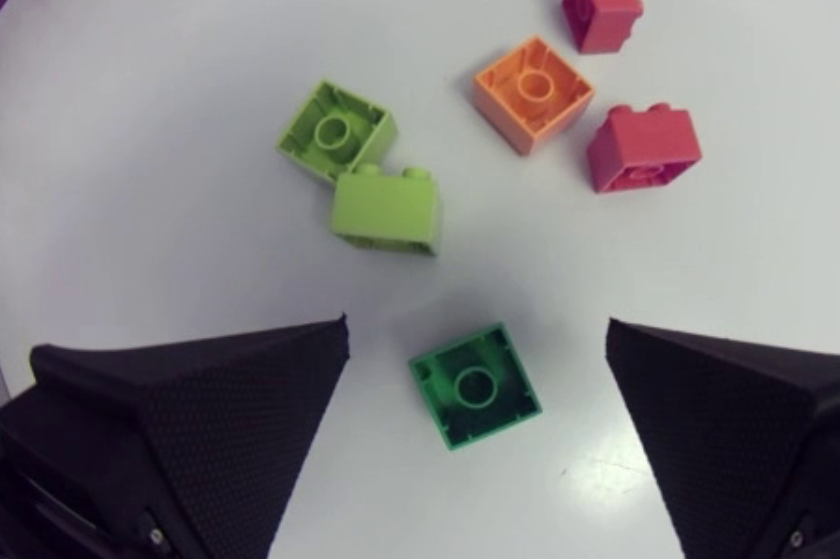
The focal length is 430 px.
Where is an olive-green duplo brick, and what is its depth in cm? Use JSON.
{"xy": [384, 204], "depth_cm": 12.6}
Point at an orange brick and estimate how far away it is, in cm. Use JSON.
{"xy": [534, 94], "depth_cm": 15.5}
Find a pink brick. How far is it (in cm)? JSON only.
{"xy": [601, 8], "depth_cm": 14.5}
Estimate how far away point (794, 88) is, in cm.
17.7
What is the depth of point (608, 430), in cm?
14.1
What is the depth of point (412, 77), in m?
0.169
